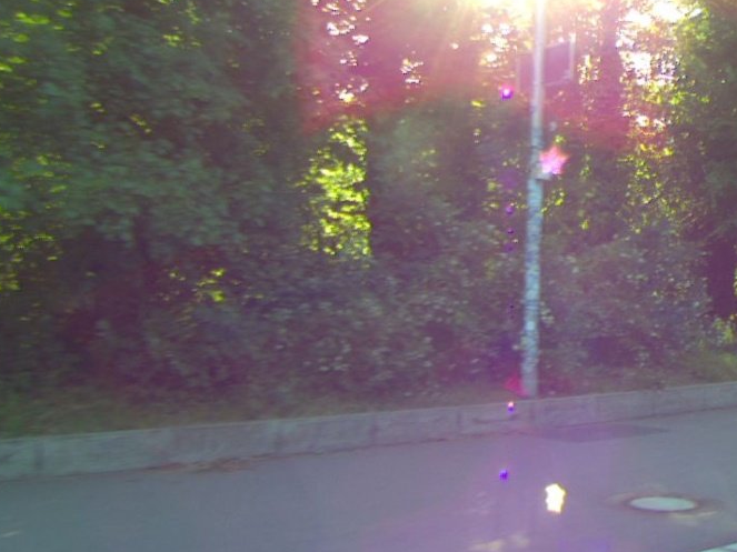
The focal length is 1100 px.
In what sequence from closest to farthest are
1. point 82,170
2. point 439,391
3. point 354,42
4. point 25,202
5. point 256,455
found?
point 25,202 → point 82,170 → point 256,455 → point 439,391 → point 354,42

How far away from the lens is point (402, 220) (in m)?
12.3

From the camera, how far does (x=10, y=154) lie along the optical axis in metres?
8.63

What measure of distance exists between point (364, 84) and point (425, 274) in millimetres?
4680

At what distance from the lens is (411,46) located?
15.5 m

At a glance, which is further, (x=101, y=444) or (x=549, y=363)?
(x=549, y=363)

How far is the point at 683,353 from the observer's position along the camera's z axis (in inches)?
564

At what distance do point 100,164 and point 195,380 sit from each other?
2.09 m

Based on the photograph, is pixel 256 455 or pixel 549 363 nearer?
pixel 256 455

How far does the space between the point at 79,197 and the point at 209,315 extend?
207 centimetres

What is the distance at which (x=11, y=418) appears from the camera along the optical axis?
365 inches

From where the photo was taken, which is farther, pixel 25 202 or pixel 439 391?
pixel 439 391

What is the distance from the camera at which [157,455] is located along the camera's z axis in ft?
30.4

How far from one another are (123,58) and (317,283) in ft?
11.5

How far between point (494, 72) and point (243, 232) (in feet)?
18.2

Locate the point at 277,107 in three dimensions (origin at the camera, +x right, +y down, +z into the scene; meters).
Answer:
(-0.97, -1.80, 12.43)

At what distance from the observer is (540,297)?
1244cm

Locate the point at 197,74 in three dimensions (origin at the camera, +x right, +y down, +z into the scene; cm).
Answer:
(-160, -185, 1082)

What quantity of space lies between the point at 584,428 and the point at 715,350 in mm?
5526

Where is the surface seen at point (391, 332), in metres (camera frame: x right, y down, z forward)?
(0.26, 0.55, 11.21)

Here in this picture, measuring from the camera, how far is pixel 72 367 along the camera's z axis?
10.4 m

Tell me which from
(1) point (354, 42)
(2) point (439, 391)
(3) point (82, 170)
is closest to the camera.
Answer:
(3) point (82, 170)

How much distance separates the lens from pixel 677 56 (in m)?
18.9
